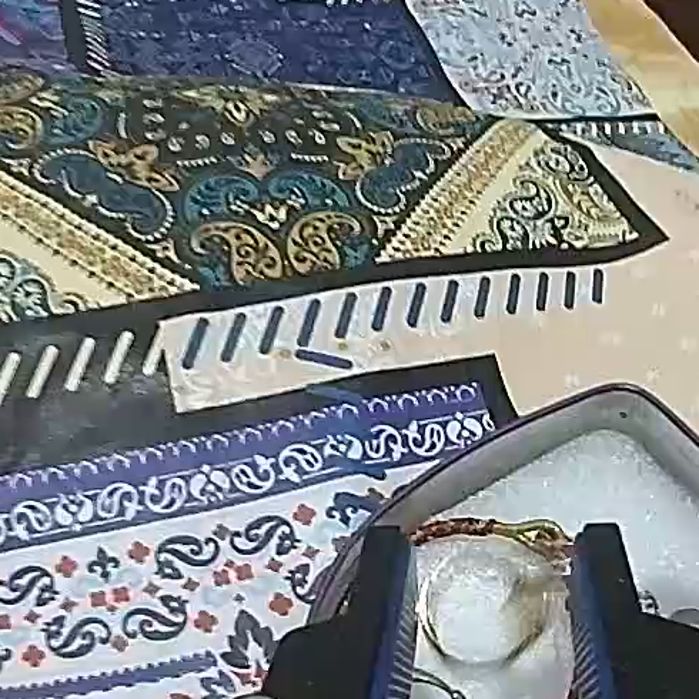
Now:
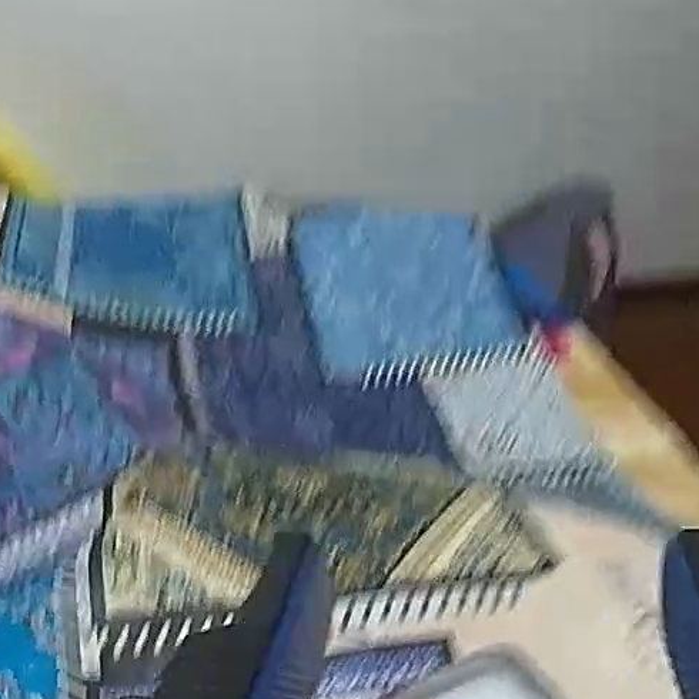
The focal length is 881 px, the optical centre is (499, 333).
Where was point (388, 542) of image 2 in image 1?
[377, 194]
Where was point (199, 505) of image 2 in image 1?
[51, 144]
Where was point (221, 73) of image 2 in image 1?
out of view
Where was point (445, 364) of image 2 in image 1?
out of view
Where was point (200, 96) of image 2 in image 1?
out of view
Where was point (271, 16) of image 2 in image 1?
out of view
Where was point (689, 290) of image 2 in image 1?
out of view
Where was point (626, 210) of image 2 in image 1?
out of view
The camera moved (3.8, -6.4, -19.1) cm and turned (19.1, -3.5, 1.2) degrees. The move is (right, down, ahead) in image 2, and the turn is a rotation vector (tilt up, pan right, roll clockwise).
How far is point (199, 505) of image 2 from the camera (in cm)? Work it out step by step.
Match in image 1: (51, 144)
Lens distortion: too large to triangulate
Estimated depth ≈ 44.1 cm
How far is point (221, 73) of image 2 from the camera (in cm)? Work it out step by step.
Match in image 1: out of view, so can't triangulate
Estimated depth ≈ 139.8 cm
